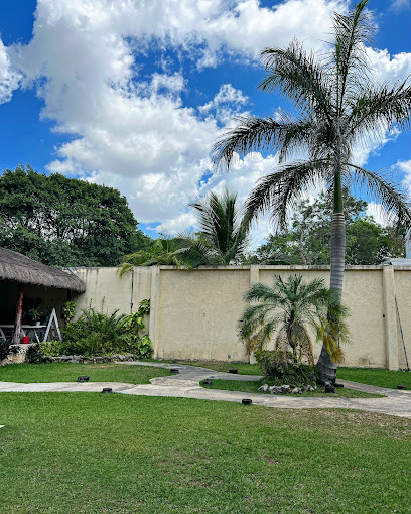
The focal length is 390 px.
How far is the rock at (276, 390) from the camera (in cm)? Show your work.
Endpoints: (268, 389), (282, 390)
True size ~ 26.5 cm
Size in pixels = sqrt((282 - 268)**2 + (390 - 389)**2) = 14 px
Distance = focal length * true size / size in pixels = 390 * 26.5 / 14 = 738.2 cm
